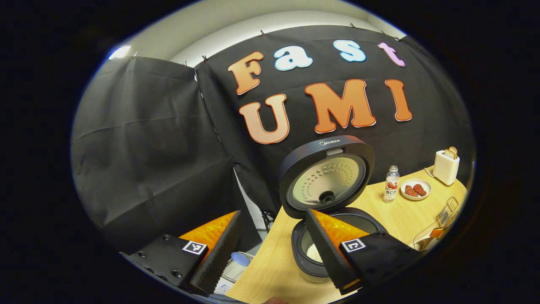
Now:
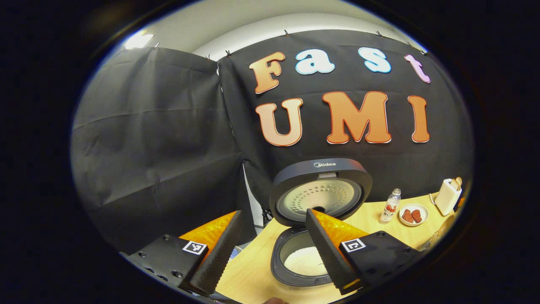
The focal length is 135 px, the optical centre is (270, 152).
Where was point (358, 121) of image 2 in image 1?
[342, 108]
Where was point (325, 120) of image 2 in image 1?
[310, 112]
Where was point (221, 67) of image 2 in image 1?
[198, 73]
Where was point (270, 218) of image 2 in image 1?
[270, 218]
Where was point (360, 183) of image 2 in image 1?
[364, 157]
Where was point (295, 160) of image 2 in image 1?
[287, 156]
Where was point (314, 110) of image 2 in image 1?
[297, 103]
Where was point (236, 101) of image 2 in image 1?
[218, 105]
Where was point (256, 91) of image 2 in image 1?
[238, 92]
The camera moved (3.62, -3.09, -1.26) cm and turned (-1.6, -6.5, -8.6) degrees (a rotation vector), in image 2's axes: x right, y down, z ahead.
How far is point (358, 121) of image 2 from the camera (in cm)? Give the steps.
Same point in image 1: (342, 108)
Lens distortion: too large to triangulate
Depth ≈ 55.7 cm
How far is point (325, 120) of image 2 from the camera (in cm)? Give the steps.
Same point in image 1: (310, 112)
Lens distortion: too large to triangulate
Depth ≈ 65.6 cm
